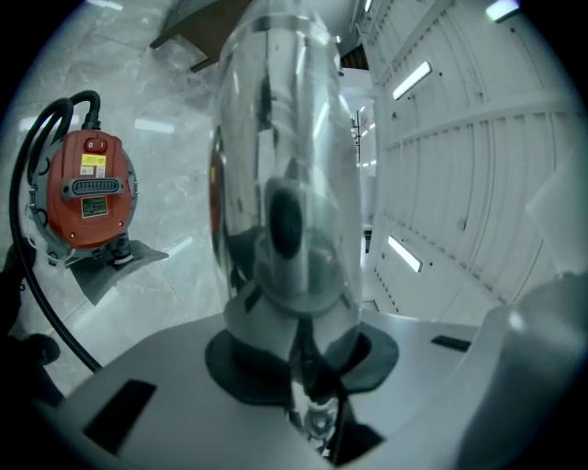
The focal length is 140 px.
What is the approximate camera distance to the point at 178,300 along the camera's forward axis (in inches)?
27.37

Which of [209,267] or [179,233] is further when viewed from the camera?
[209,267]

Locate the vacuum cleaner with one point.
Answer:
(89, 188)

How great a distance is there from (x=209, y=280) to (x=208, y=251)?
9.55 inches

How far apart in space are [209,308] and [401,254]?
9.914ft

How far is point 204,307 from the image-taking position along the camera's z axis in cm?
91.7

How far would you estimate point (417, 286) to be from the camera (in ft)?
6.969

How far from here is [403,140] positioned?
210.4 centimetres

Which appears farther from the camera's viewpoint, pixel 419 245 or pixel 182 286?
pixel 419 245

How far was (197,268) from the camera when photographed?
89.6 cm

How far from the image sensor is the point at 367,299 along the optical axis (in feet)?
11.142

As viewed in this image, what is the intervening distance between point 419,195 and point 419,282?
5.396ft

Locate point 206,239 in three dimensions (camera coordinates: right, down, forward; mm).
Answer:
(-734, 28, 1010)

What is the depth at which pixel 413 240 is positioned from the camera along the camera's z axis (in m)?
2.217

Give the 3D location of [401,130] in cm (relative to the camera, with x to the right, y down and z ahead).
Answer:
(221.3, -221.9, 209.2)

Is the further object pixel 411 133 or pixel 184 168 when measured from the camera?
pixel 411 133

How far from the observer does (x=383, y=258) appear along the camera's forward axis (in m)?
3.621

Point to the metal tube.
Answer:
(284, 164)

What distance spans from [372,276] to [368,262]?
1.551 ft
